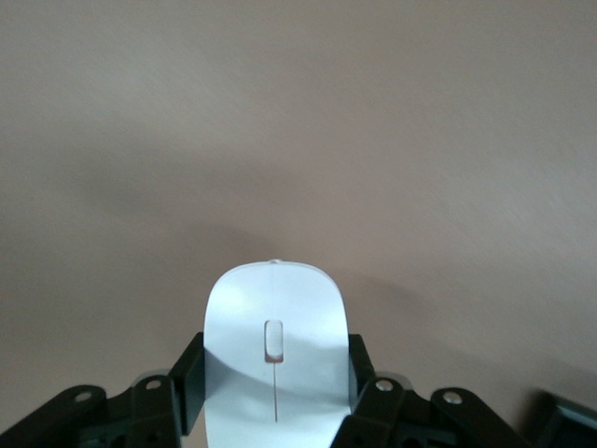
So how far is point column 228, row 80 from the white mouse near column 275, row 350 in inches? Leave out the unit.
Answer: 6
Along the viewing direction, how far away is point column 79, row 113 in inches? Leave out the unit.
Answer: 9
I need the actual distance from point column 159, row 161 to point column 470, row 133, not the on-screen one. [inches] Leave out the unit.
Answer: 7
